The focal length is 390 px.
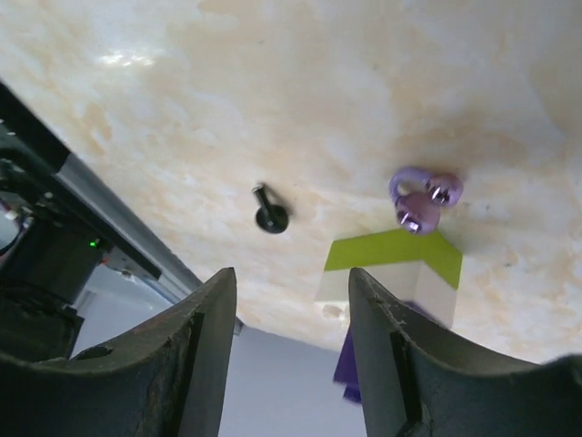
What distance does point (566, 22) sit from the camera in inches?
3.50

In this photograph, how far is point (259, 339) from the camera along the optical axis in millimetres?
592

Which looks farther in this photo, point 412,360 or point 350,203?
point 350,203

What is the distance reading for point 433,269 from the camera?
6.88 inches

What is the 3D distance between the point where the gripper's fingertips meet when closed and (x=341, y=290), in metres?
0.057

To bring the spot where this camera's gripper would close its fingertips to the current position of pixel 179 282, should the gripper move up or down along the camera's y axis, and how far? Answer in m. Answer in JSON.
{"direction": "down", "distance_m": 0.050}

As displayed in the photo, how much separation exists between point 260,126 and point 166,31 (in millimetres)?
47

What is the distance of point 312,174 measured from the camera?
6.95 inches

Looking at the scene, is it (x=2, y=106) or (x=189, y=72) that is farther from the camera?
(x=2, y=106)

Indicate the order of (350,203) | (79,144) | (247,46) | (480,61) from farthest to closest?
(79,144), (350,203), (247,46), (480,61)

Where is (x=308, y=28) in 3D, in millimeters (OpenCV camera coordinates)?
(5, -55, 114)

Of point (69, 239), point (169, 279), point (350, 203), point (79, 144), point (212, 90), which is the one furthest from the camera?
point (169, 279)

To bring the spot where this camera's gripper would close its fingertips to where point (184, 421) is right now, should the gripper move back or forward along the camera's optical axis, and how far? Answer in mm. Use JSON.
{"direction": "back", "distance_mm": 71}

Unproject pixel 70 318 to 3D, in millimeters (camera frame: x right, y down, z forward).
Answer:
(-170, 77, 307)

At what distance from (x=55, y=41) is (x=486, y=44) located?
0.156 metres

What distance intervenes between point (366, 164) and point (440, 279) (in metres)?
0.065

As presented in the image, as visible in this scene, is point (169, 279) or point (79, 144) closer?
point (79, 144)

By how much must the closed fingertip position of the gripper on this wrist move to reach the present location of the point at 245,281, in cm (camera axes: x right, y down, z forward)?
(-4.1, 3.5, 20.6)

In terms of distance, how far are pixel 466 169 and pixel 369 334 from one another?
0.245 feet

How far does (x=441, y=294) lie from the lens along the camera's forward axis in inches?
6.89

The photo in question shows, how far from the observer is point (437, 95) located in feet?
0.388

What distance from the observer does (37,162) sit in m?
0.267

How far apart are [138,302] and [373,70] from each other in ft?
1.969

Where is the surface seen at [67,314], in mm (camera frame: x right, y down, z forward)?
(-174, 75, 309)

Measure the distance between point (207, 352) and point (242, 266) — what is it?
22.4cm

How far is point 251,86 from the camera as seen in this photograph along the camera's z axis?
142 mm

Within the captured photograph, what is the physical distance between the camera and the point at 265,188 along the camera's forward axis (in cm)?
20.1
